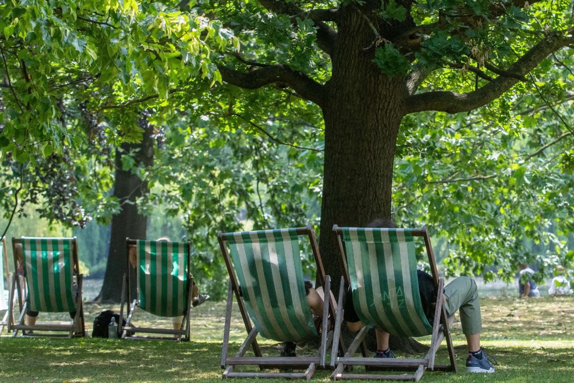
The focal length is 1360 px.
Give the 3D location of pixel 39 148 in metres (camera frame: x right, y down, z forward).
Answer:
(-1.77, -0.31, 9.73)

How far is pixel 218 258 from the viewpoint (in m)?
28.6

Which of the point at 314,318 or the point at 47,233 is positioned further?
the point at 47,233

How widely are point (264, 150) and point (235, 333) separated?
28.4 feet

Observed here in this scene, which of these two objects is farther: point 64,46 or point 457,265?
point 457,265

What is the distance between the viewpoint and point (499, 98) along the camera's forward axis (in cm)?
1619

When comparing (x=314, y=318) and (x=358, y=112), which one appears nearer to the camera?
(x=314, y=318)

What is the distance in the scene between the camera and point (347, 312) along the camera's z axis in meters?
9.50

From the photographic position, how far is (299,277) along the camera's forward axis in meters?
9.06

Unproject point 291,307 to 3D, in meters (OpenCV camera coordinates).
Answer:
(0.03, 0.78, 9.16)

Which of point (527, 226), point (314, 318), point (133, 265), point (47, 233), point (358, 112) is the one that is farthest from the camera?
point (47, 233)

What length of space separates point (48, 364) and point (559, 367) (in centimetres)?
397

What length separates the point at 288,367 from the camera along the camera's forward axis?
32.1 ft

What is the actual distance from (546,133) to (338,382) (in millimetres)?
17813

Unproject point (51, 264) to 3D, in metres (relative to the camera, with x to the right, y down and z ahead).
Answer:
(-2.42, 0.75, 14.00)

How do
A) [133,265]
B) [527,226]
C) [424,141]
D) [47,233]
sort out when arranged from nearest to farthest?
[133,265] < [424,141] < [527,226] < [47,233]

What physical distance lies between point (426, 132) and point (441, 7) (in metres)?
10.5

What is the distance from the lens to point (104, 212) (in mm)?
24933

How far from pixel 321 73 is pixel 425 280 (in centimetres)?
781

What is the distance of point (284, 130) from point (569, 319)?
929 centimetres

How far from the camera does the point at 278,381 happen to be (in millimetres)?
8481

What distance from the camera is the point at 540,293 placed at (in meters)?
54.1

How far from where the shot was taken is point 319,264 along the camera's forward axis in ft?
30.0
